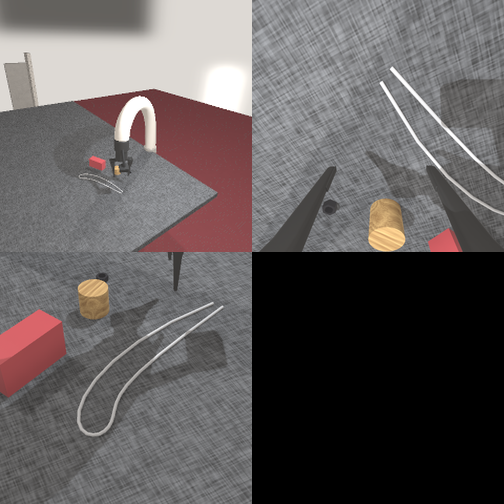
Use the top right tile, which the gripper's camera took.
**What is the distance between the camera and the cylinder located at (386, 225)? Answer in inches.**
about 6.3 inches

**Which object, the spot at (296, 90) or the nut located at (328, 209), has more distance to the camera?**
the nut located at (328, 209)

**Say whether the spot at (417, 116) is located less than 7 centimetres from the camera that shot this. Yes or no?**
no

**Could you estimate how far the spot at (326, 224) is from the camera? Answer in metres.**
about 0.212 metres

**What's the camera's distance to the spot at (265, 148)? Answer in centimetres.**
about 16.9 centimetres

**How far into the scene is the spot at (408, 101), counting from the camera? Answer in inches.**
about 5.8 inches

